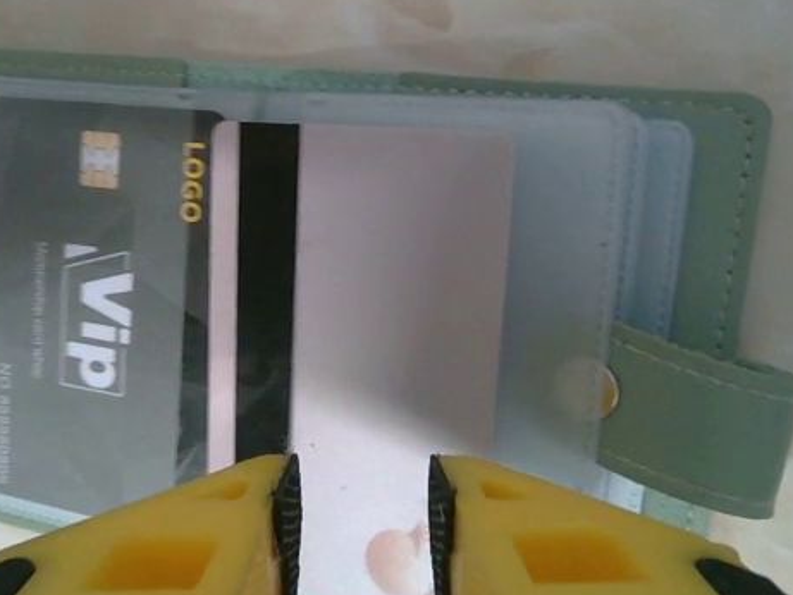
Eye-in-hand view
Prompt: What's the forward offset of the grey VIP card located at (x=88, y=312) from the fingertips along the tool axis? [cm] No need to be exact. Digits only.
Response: 5

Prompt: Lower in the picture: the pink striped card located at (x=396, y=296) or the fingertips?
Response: the fingertips

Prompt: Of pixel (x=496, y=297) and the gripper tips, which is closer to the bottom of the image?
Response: the gripper tips

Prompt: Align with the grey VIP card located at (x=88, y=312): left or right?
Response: left

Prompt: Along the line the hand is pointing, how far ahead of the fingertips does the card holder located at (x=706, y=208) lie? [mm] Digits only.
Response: 29

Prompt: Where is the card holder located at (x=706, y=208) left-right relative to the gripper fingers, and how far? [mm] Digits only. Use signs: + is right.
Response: +54

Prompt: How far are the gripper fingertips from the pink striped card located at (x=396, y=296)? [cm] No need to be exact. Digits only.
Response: 3

